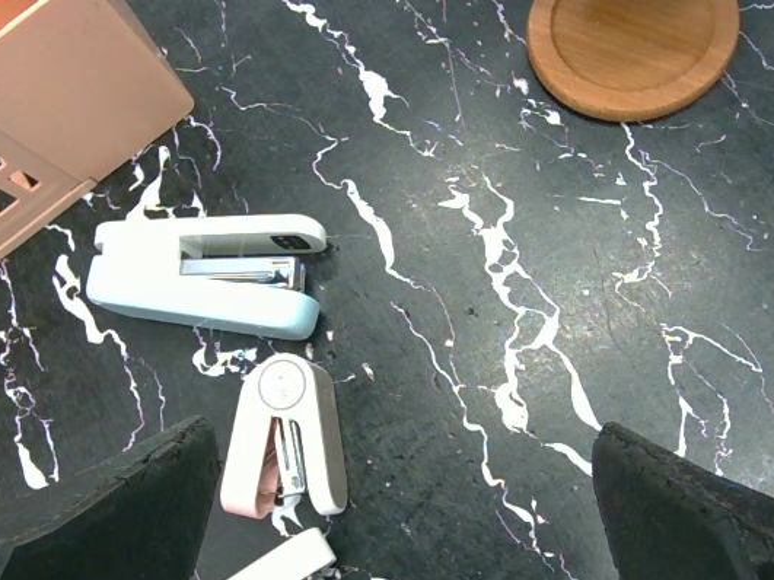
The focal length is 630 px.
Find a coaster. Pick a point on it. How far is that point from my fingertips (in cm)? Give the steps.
Where the fingertips would meet: at (402, 431), depth ≈ 14.9 cm
Coaster: at (633, 51), depth ≈ 27.3 cm
Forward = object depth - fingertip depth = 27.3 - 14.9 = 12.4 cm
Right of the fingertips ≈ 9.9 cm
Down from the fingertips ≈ -15.1 cm
Distance = √(forward² + right² + down²) = √(12.4² + 9.9² + (-15.1)²) = 21.9 cm
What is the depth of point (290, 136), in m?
0.301
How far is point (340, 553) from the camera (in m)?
0.262
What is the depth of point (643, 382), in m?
0.254
